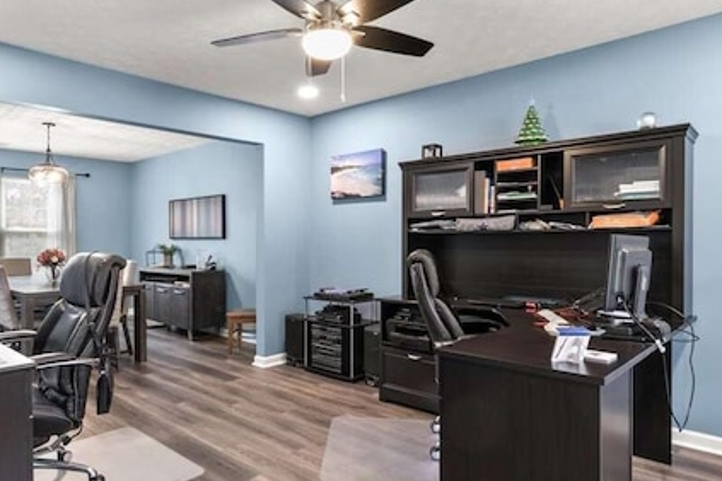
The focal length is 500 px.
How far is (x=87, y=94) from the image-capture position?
3501 mm

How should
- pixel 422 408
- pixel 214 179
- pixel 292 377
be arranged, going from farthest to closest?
pixel 214 179, pixel 292 377, pixel 422 408

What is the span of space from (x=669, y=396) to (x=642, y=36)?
2271 millimetres

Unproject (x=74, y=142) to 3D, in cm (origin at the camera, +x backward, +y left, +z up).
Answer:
(-633, 386, 132)

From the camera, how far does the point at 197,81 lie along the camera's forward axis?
13.1 feet

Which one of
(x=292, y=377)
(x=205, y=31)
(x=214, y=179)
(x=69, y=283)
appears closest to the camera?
(x=69, y=283)

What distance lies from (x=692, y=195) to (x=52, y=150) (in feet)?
24.7

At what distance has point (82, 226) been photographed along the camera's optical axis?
24.4 ft

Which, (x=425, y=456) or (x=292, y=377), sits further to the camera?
(x=292, y=377)

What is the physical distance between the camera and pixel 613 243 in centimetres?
259

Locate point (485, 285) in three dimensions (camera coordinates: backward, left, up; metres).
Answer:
(-4.09, -0.97, -0.36)

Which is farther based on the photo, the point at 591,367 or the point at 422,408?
the point at 422,408

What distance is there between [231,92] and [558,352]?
353cm

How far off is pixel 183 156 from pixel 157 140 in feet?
2.79

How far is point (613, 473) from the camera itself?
1.87 meters

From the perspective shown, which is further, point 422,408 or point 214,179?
point 214,179

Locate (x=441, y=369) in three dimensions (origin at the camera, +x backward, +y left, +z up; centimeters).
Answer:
(-207, -32, -53)

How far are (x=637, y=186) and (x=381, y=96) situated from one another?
2321mm

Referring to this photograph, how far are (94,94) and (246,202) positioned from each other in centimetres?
286

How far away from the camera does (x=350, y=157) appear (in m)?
4.96

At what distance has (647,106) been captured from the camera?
346 centimetres

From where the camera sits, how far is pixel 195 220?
696 cm

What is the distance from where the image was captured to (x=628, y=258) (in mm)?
2579
